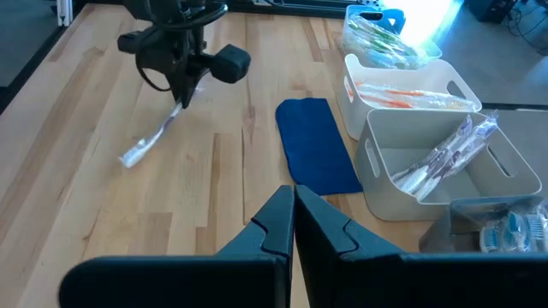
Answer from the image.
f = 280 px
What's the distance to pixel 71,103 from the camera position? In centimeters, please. 44.4 centimeters
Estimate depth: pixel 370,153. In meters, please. 0.377 meters
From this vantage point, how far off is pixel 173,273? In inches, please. 1.3 inches
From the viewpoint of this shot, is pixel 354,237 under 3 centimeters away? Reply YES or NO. NO
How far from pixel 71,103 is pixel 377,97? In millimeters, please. 501 millimeters
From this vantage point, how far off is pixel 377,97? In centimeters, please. 46.9 centimeters
